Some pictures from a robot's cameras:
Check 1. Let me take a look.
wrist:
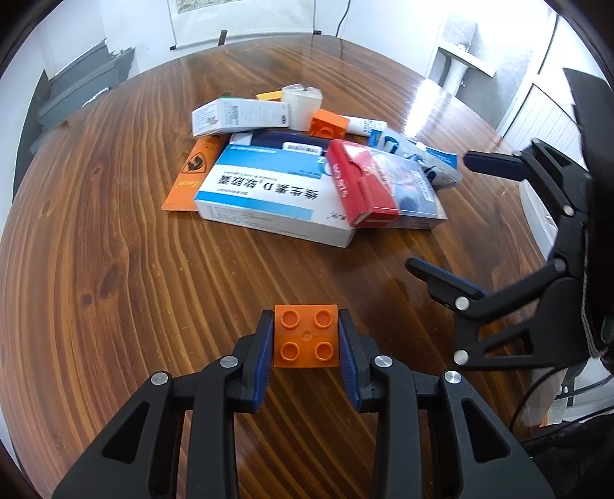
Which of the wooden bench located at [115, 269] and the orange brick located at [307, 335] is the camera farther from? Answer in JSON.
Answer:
{"estimate": "wooden bench"}
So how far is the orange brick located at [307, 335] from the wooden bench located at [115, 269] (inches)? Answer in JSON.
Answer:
{"estimate_in": 6.0}
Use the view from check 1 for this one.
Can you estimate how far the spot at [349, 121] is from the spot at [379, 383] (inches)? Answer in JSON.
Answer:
{"estimate_in": 8.7}
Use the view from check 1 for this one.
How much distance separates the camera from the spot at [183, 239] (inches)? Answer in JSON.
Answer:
{"estimate_in": 6.1}
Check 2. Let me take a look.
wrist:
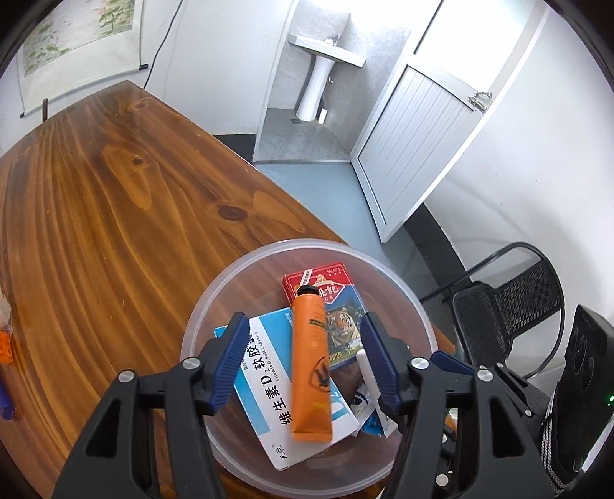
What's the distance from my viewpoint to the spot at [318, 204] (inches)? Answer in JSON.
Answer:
{"estimate_in": 54.2}
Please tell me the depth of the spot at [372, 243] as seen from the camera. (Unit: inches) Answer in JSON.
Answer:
{"estimate_in": 52.3}
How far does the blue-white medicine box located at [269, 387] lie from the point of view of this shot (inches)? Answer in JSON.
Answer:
{"estimate_in": 5.2}
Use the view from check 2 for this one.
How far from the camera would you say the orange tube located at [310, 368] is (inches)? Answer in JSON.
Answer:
{"estimate_in": 5.1}
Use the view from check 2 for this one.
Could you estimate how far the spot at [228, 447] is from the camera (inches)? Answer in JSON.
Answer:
{"estimate_in": 4.6}
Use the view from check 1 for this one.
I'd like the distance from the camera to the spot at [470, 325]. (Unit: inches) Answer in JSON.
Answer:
{"estimate_in": 4.0}
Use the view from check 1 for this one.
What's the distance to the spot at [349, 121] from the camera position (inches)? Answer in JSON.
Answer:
{"estimate_in": 7.9}
